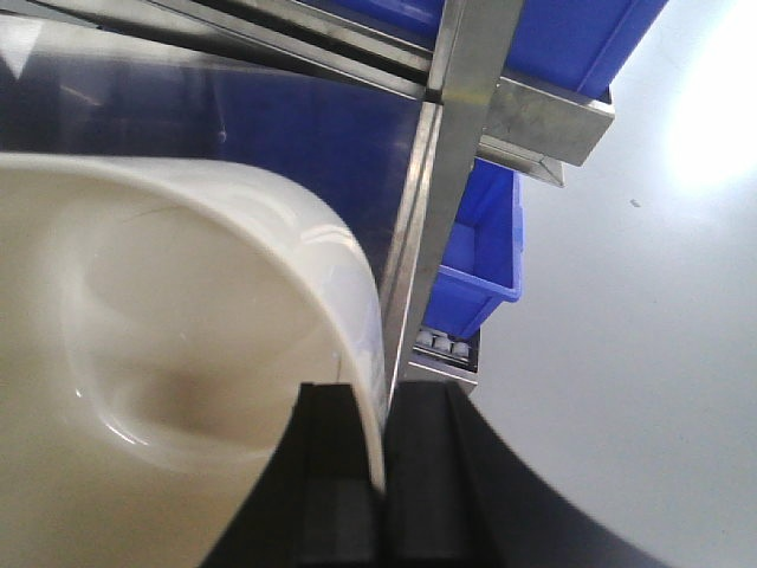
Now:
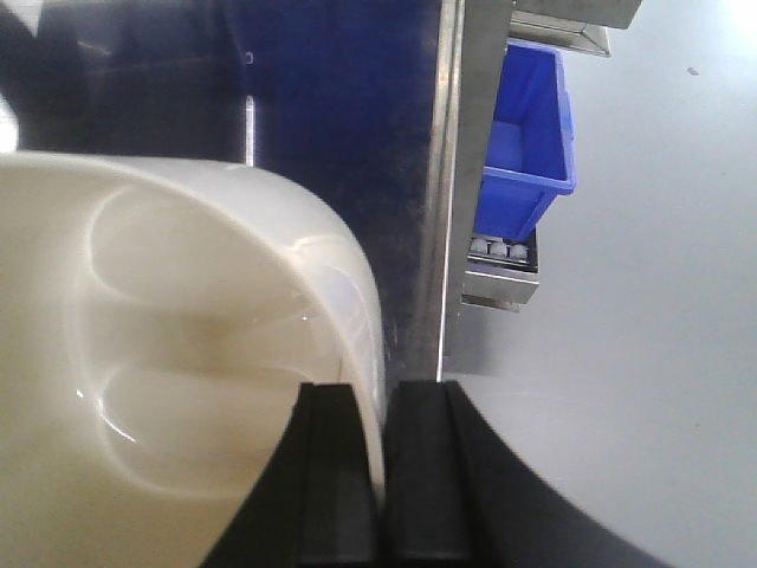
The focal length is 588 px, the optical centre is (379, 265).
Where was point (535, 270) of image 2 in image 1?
[475, 370]
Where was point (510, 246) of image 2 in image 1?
[454, 343]
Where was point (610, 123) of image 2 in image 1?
[557, 239]
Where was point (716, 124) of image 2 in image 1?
[651, 255]
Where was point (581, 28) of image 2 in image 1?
[540, 159]
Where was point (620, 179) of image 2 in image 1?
[562, 292]
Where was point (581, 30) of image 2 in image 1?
[540, 160]
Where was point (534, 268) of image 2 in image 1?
[474, 367]
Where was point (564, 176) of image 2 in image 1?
[511, 285]
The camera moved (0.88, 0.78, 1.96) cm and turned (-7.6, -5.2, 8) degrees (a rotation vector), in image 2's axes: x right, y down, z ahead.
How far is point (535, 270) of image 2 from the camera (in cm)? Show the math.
Same point in image 1: (475, 370)
Lens distortion: small
With the camera's turn undone = (475, 370) rotated by (7.6, 5.2, -8) degrees = (537, 274)
Parallax in y = 274 − 270 = 4 px, too small to triangulate
Depth ≈ 99.8 cm
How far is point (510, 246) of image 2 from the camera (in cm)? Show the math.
Same point in image 1: (454, 343)
Lens distortion: small
With the camera's turn undone = (454, 343) rotated by (7.6, 5.2, -8) degrees = (513, 250)
Parallax in y = 250 − 246 = 4 px, too small to triangulate
Depth ≈ 103.8 cm
